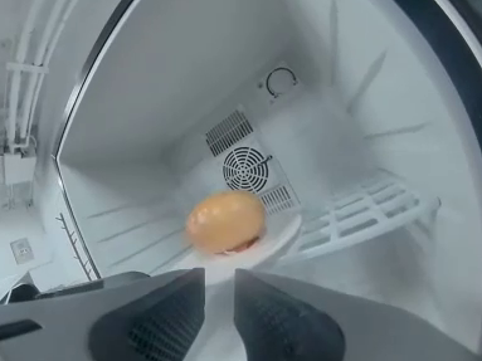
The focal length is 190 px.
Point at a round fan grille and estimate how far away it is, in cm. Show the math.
Position in the image: (244, 164)
Opposite edges: (223, 166), (268, 171)
Apparent span = sqrt((268 - 223)^2 + (171 - 166)^2) = 45 px
Real span ≈ 7.9 cm
Distance from the camera = focal length * real span / apparent span = 190 * 7.9 / 45 = 33.4 cm
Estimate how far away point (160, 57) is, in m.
0.18
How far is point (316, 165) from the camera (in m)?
0.26
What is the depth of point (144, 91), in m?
0.22
